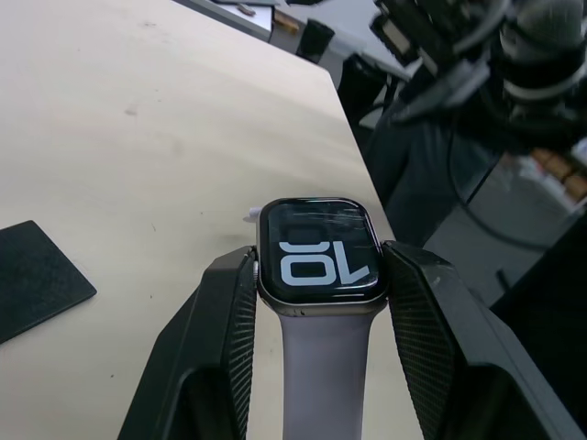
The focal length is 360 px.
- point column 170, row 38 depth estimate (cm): 46.3
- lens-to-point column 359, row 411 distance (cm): 9.6
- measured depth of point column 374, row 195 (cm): 37.4
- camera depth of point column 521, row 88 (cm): 31.3
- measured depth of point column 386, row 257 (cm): 9.6
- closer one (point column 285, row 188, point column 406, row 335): point column 406, row 335
